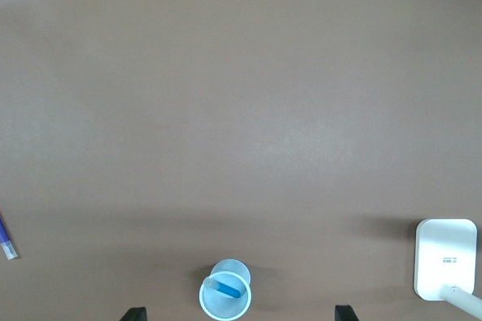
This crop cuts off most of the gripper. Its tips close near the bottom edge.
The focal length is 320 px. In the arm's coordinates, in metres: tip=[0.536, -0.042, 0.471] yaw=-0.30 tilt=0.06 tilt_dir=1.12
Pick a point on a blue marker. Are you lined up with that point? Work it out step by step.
Blue marker: pixel (209, 282)
Going straight down, the gripper lands at: (252, 211)
Offset right in the image ≈ -0.078 m
Offset up in the image ≈ -0.119 m
Image right, in the arm's axes = (cos(yaw), sin(yaw)) = (cos(-0.30), sin(-0.30)) = (0.955, -0.296)
Image up, in the arm's axes = (-sin(yaw), cos(yaw)) = (0.296, 0.955)
Move = offset right * image right + offset up * image up = -0.078 * (0.955, -0.296) + (-0.119) * (0.296, 0.955) = (-0.110, -0.091) m
New position = tip + move = (0.536, -0.042) + (-0.110, -0.091) = (0.426, -0.133) m
Length of the move = sqrt((-0.110)^2 + (-0.091)^2) = 0.143 m
Lined up (within 0.02 m)? 0.143 >= 0.02, so no
